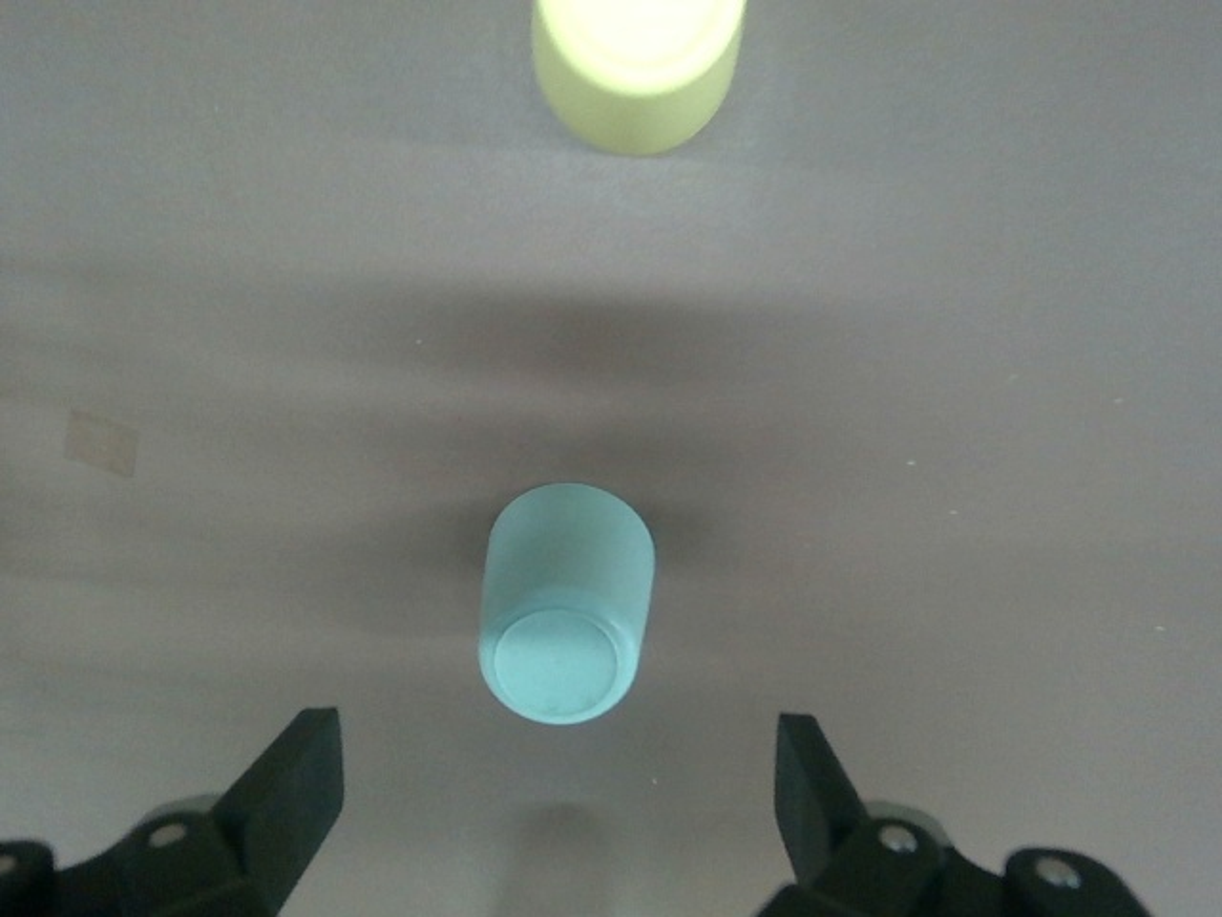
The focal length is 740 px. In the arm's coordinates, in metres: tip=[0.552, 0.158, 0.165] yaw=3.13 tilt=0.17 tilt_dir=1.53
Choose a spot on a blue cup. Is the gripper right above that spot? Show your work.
Blue cup: pixel (569, 549)
Going straight down, the gripper lands at: (587, 503)
Error right in the picture ≈ -0.006 m
Error up in the picture ≈ -0.006 m
Picture right, in the arm's axes = (cos(yaw), sin(yaw)) = (cos(3.13), sin(3.13)) = (-1.000, 0.012)
Picture up, in the arm's axes = (-sin(yaw), cos(yaw)) = (-0.012, -1.000)
Move = error right × picture right + error up × picture up = -0.006 × (-1.000, 0.012) + (-0.006) × (-0.012, -1.000) = (0.006, 0.006) m
Goal = tip + move = (0.552, 0.158) + (0.006, 0.006) = (0.558, 0.164) m
Length of the move = √(0.006² + 0.006²) = 0.008 m
Lined up (within 0.02 m)? 0.008 < 0.02, so yes
